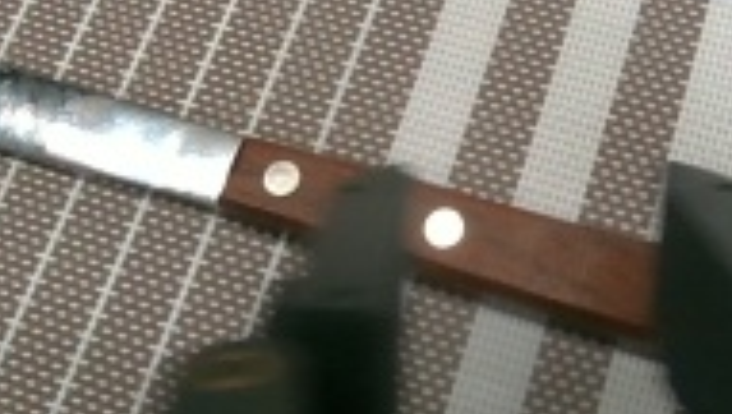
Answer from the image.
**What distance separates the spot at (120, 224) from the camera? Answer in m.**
0.147 m

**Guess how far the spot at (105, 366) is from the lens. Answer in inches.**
5.6 in

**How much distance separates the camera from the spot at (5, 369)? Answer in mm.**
144 mm

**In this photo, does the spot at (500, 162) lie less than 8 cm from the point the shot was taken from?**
no

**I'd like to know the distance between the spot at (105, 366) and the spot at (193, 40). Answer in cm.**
5.9 cm

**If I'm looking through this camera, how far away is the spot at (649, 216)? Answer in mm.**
134 mm

